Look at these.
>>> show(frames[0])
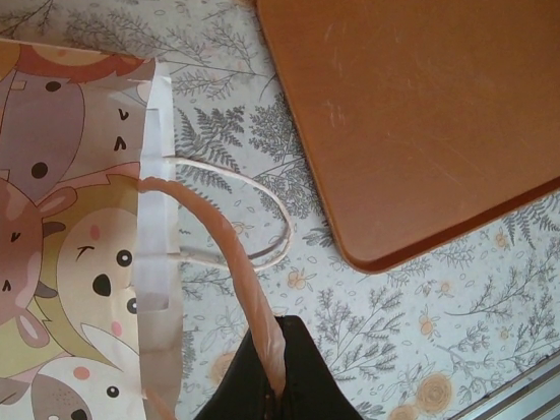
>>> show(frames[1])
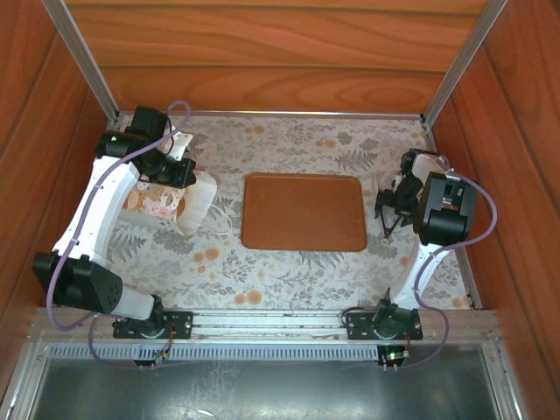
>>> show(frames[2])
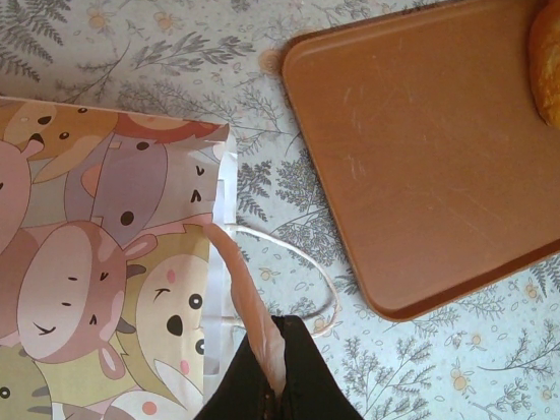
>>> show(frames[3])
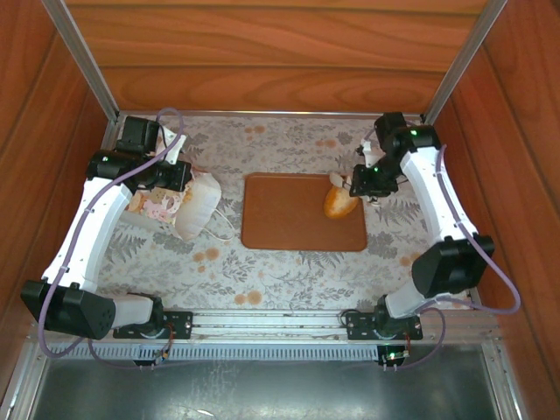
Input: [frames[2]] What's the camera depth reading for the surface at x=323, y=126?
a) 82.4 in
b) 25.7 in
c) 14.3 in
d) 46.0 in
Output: c
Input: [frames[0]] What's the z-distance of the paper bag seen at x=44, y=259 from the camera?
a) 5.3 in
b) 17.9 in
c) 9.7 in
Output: a
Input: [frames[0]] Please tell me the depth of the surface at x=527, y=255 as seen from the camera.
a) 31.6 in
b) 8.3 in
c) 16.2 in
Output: c
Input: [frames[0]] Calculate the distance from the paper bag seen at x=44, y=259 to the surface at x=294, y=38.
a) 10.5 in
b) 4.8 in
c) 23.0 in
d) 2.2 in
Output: a
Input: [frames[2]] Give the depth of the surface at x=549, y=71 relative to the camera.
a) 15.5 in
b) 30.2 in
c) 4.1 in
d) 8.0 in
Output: a
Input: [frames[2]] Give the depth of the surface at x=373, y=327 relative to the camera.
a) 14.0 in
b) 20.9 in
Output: a
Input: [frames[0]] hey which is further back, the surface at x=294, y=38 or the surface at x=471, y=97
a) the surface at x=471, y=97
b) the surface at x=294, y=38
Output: a
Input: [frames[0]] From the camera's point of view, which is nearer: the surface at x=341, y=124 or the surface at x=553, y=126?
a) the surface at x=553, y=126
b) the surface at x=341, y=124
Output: b
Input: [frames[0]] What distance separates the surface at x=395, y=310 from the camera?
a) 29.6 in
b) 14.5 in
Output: b
